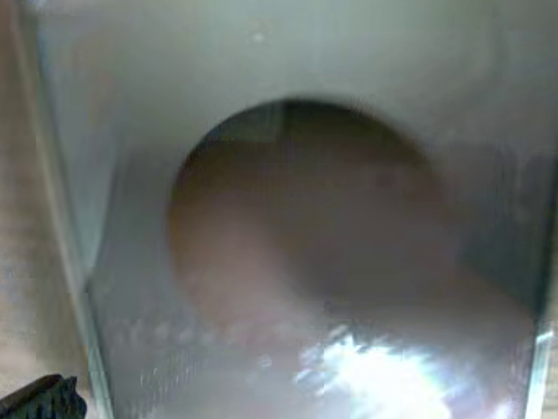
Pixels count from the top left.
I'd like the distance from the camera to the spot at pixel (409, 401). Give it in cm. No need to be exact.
Around 10 cm.
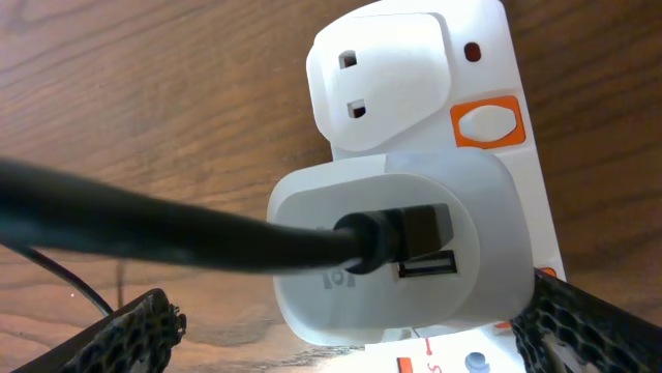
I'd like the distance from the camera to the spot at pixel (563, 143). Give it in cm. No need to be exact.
Around 12 cm.
